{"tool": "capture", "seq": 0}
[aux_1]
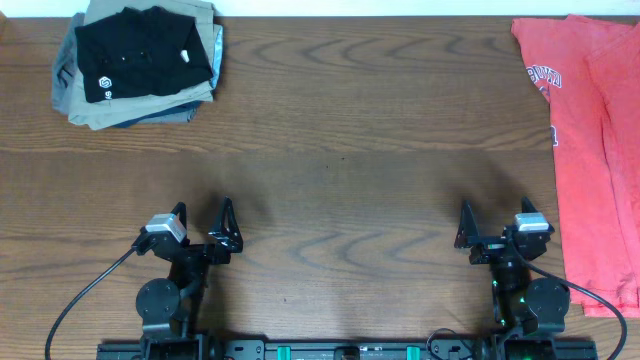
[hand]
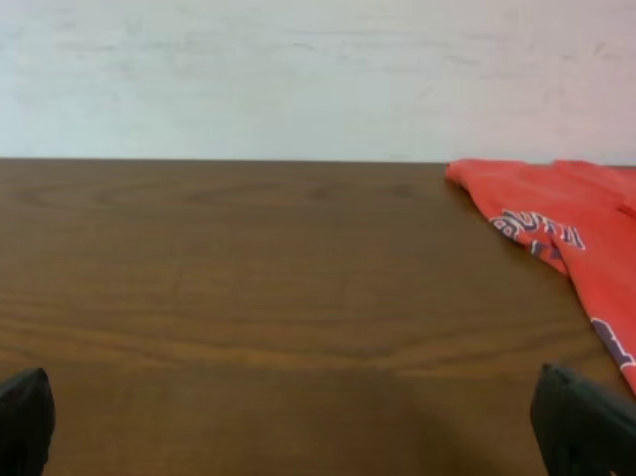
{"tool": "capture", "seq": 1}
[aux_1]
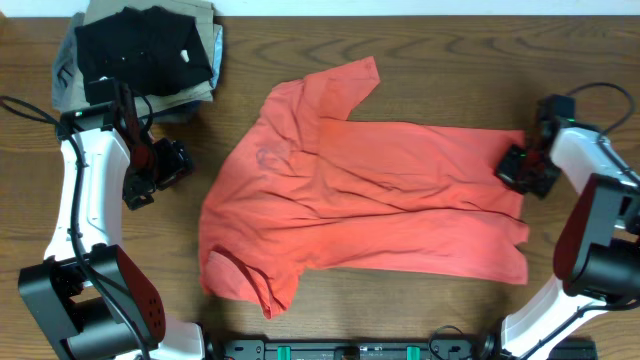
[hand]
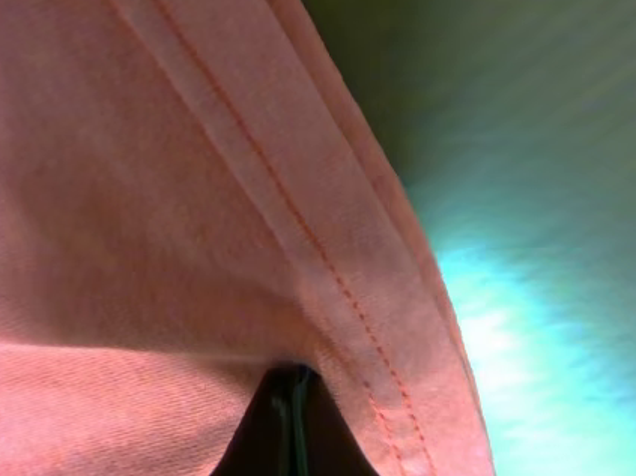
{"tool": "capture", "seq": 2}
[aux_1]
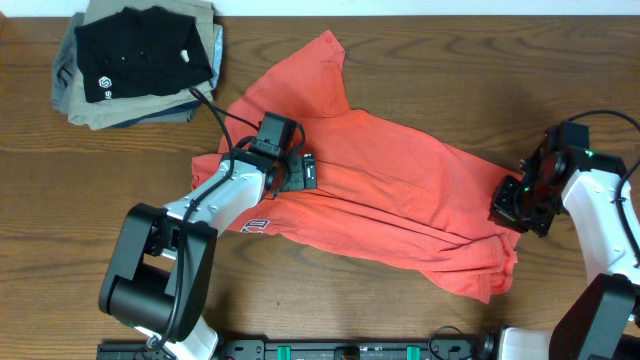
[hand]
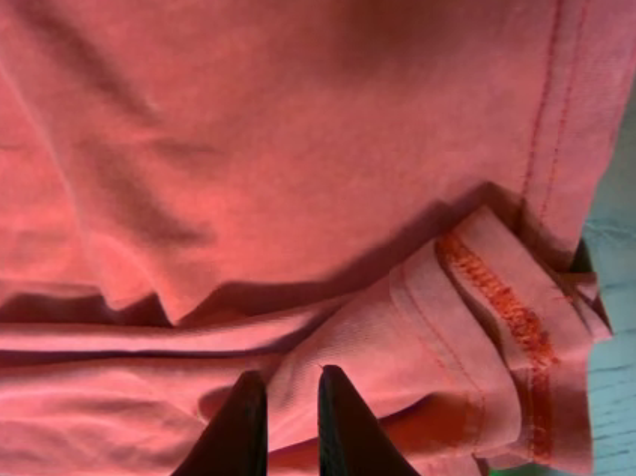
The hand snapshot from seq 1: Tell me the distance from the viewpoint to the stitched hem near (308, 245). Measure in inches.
3.3
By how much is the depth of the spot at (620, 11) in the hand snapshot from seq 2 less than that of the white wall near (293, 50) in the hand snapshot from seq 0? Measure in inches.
16.8
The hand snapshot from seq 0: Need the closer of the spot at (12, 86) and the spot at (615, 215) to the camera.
spot at (615, 215)
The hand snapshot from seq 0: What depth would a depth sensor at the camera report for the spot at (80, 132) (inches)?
23.5
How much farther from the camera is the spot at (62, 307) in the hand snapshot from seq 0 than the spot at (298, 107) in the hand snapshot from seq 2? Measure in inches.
8.9
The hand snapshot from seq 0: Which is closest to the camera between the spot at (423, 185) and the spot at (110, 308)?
spot at (110, 308)
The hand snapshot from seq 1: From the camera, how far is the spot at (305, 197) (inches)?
3.2
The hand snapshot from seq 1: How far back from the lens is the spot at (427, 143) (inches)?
3.1
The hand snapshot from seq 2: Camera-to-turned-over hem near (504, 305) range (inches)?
5.8
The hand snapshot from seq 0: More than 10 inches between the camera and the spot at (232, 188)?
yes
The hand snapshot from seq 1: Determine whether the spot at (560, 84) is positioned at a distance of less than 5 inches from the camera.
yes
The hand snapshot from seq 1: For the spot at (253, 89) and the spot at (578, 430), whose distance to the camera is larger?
spot at (578, 430)
